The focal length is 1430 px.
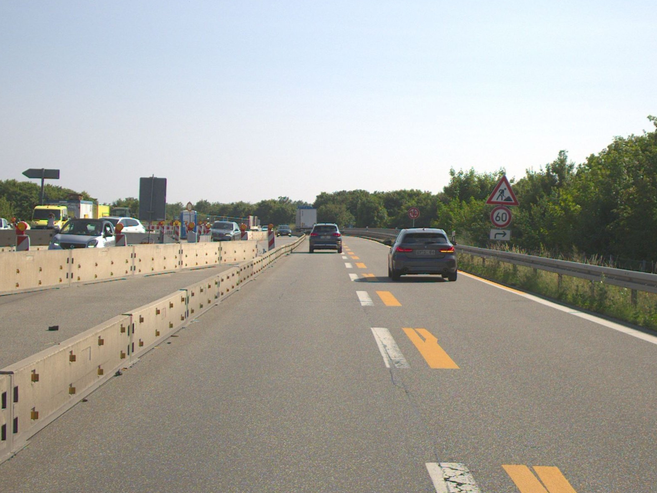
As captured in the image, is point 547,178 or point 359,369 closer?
point 359,369

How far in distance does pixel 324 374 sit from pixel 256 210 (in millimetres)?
42508

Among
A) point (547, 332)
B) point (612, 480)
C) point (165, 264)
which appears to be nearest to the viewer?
point (612, 480)

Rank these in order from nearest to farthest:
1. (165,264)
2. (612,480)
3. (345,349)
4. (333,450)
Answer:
(612,480) < (333,450) < (345,349) < (165,264)

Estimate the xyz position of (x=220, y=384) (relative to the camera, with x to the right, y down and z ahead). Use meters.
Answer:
(-0.99, 1.26, 13.20)

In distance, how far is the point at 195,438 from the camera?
9.83 m

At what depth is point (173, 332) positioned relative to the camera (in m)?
17.0

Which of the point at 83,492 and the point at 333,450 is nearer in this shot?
the point at 83,492

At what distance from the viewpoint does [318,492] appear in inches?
313

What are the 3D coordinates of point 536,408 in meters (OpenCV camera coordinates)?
(1.71, 1.33, 11.78)

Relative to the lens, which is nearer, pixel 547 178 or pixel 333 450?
pixel 333 450

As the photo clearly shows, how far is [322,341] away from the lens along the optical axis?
18.0 m

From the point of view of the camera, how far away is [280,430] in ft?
33.9

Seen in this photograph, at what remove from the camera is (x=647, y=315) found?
2265 cm

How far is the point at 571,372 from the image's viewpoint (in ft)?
47.8

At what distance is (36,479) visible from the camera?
327 inches

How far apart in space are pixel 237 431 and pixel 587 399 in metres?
3.63

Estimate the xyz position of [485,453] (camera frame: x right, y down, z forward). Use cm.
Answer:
(104, 135, 944)

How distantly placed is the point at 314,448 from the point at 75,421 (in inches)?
84.2

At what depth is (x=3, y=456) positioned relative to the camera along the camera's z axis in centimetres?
874

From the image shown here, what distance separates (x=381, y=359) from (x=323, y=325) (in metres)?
5.12

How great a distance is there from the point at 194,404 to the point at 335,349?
5517mm

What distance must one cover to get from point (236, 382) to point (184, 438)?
3.47 meters
